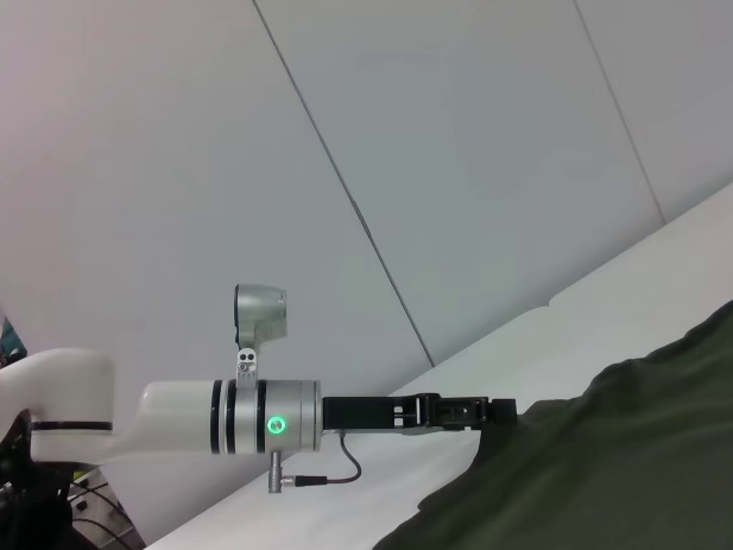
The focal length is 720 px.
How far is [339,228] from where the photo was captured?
86.2 cm

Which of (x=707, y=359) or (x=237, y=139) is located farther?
(x=237, y=139)

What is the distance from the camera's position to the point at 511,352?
811mm

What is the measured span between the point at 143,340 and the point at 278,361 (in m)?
0.15

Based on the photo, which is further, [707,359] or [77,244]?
[77,244]

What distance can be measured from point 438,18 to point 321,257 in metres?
0.32

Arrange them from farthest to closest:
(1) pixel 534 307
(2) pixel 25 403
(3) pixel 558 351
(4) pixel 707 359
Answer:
1. (1) pixel 534 307
2. (3) pixel 558 351
3. (4) pixel 707 359
4. (2) pixel 25 403

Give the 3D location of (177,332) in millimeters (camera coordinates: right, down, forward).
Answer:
(-212, 64, 811)

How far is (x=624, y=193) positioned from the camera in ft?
3.21

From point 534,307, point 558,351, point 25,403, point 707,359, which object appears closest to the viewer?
point 25,403

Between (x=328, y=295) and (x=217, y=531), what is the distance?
28.9cm

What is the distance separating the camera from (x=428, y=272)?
2.962 ft

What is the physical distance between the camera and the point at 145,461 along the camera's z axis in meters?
0.82

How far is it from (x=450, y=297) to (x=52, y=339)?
46.5 centimetres

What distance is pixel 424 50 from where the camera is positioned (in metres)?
0.88

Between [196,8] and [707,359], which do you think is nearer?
[707,359]

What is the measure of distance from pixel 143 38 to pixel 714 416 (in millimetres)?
652

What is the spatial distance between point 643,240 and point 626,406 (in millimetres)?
459

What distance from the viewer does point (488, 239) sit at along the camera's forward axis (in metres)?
0.92

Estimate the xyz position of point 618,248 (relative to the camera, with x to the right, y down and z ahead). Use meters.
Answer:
(0.342, -0.035, 0.981)

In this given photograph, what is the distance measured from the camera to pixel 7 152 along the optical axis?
74.3 centimetres

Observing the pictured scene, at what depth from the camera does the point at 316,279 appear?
858 millimetres

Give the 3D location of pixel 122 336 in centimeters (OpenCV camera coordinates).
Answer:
(-26.7, 6.8, 79.4)
